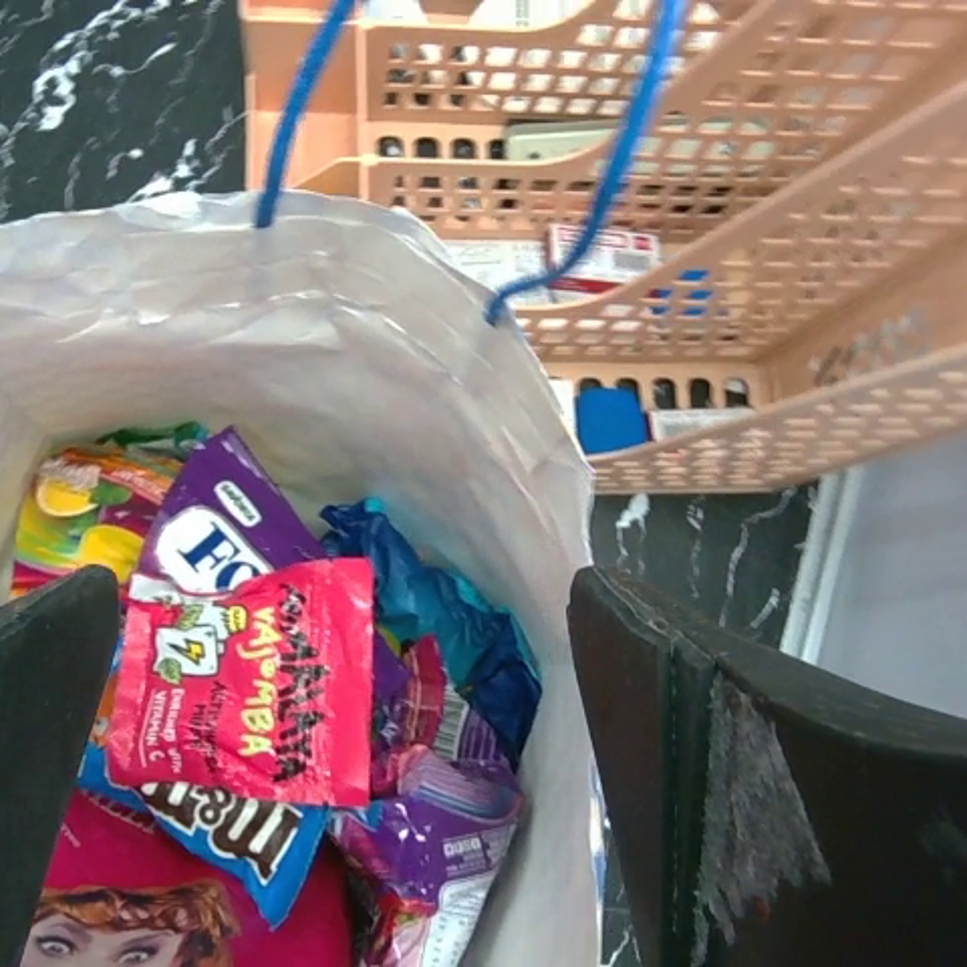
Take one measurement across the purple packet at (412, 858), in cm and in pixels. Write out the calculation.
Real span ≈ 5.8 cm
Edges: (330, 833), (490, 882)
Span in pixels = √((490 − 330)² + (882 − 833)²) = 167 px
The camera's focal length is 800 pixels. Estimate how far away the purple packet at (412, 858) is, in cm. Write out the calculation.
Depth = focal length × real span ÷ span in pixels = 800 × 5.8 ÷ 167 = 27.8 cm
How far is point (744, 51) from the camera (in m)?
0.334
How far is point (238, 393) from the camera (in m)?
0.338
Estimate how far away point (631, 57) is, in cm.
45.7
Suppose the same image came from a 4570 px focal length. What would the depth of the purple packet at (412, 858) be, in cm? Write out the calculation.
Depth = focal length × real span ÷ span in pixels = 4570 × 5.8 ÷ 167 = 158.7 cm
